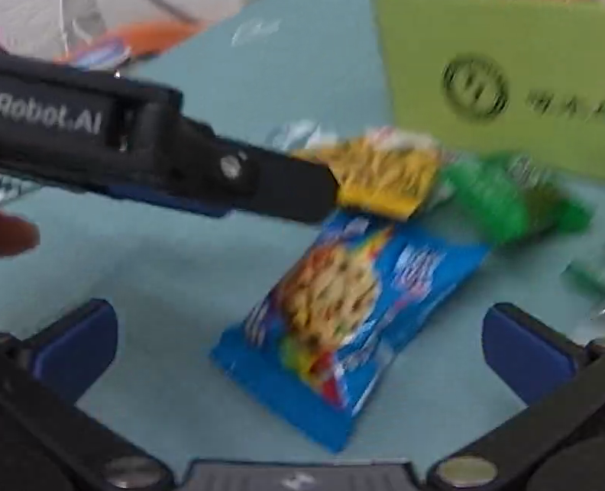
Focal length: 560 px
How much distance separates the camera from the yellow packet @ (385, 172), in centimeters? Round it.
24 centimeters.
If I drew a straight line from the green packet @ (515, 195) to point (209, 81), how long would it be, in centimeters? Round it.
31 centimeters.
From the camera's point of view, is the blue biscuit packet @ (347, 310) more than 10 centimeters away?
Yes.
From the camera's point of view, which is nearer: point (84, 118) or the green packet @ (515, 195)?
Point (84, 118).
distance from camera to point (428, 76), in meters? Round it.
0.27 meters.
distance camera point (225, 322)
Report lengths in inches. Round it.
9 inches.
